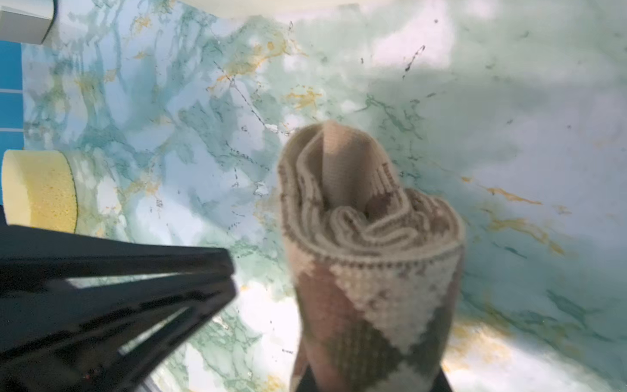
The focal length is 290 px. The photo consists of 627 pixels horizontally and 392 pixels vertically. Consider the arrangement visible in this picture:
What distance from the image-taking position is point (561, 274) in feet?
0.297

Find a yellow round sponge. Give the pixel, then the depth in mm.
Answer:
(41,189), 359 mm

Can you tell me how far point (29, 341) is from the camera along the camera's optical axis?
10.4 cm

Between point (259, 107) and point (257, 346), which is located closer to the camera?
point (259, 107)

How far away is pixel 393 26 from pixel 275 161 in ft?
0.305

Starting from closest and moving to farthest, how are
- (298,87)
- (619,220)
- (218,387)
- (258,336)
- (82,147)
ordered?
(619,220), (298,87), (258,336), (218,387), (82,147)

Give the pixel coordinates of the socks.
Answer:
(371, 281)

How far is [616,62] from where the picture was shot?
0.238ft

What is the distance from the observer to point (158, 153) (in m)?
0.256

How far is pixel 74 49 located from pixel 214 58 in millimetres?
234

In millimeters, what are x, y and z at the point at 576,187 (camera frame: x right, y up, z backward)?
(89, 2, -84)

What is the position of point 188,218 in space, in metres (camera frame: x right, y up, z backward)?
(-0.090, -0.015, -0.239)

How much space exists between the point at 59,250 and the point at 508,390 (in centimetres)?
17.5

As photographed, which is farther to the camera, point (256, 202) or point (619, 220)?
point (256, 202)

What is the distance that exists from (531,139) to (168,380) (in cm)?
32.4

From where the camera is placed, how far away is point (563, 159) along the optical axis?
0.280 feet

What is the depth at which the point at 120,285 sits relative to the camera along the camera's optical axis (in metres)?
0.117

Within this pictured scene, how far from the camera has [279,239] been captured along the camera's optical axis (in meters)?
0.179

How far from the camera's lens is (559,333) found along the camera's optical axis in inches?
3.68
